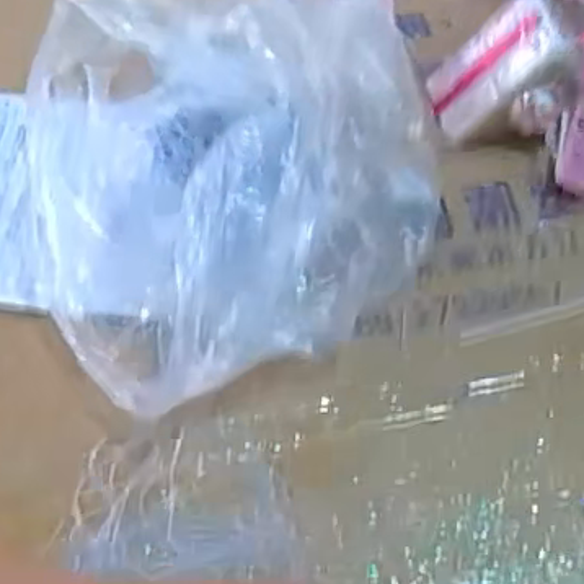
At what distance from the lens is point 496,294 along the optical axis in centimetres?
51.4

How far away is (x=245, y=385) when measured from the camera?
47.6 cm

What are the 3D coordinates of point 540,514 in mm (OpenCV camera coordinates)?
(117, 105, 444)

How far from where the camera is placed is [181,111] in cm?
52.4

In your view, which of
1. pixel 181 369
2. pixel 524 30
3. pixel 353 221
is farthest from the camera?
pixel 524 30

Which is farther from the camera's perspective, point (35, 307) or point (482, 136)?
point (482, 136)

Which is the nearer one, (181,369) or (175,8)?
(181,369)

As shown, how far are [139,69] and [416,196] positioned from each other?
0.189m

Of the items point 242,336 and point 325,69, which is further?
point 325,69

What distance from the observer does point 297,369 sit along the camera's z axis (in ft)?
1.580

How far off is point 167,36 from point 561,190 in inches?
9.53

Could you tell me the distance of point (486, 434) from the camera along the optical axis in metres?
0.466

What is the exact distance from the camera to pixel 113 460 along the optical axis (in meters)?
0.459

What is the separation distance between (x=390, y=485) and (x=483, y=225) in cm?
16.8

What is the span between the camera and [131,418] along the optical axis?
462 mm

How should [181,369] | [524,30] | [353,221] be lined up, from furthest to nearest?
[524,30]
[353,221]
[181,369]

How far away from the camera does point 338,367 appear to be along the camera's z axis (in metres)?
0.482

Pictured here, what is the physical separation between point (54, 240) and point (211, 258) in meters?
0.116

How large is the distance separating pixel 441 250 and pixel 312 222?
3.51 inches

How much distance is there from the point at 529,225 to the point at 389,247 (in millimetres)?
90

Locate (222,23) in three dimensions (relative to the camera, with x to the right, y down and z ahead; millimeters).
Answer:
(-38, -146, 527)

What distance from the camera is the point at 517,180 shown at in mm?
555

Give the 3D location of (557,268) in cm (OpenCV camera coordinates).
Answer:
(14.5, -1.3, 52.3)
